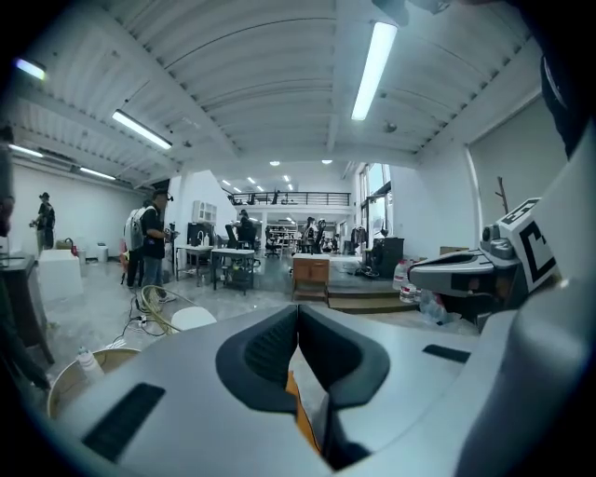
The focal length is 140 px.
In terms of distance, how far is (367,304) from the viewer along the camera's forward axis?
6.313 ft

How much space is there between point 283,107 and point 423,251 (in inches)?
143.45

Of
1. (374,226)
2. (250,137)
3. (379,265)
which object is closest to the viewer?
(250,137)

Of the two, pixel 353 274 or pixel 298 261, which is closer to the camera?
pixel 298 261

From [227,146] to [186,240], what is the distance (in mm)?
2535

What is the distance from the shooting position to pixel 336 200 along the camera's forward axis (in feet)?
19.112

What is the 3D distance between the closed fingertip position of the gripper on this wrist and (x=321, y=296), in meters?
2.584

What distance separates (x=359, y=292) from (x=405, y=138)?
3005 millimetres

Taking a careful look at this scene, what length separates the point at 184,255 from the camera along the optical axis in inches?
116.94

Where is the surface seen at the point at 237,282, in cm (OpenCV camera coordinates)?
(-114.2, 97.4, 257.6)

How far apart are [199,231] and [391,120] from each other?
14.425ft

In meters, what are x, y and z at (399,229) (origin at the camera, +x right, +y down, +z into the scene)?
(2.796, -0.097, 3.309)

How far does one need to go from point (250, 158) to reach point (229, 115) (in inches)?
43.37

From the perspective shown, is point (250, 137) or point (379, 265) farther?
point (379, 265)

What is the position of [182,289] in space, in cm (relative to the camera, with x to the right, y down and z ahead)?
(-219.8, 108.3, 218.3)

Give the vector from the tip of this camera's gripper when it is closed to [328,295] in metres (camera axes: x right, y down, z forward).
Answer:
(0.527, 0.992, 2.102)

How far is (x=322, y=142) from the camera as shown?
8.121 feet

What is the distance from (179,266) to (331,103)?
14.308 ft

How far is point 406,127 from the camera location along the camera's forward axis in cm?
170.9

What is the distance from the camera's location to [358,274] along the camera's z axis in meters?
3.048

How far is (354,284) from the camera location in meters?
2.491

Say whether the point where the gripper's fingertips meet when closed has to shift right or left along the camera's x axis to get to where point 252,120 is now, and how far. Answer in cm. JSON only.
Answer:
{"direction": "left", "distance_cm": 70.9}

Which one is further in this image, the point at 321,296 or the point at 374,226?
the point at 374,226

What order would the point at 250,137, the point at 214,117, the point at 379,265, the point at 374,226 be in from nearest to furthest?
the point at 214,117
the point at 250,137
the point at 379,265
the point at 374,226

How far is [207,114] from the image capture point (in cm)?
155.5

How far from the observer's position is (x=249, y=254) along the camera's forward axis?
2486mm

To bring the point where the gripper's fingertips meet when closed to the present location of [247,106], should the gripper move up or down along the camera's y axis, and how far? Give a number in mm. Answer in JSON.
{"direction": "up", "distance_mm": 1893}
